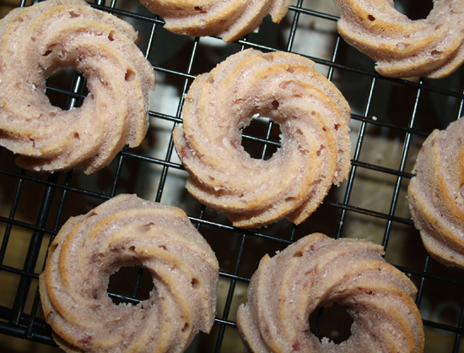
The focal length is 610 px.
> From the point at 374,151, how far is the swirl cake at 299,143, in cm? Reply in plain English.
approx 7.2 cm
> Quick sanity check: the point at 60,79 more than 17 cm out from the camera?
Yes
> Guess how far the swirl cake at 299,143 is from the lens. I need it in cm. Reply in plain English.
Close to 26.1 cm.
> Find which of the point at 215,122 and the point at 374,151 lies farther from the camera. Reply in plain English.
The point at 374,151, I'd say.
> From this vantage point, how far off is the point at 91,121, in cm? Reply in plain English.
Roughly 26.1 cm from the viewpoint.
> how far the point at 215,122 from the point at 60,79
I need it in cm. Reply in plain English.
Straight line: 10.0 cm.
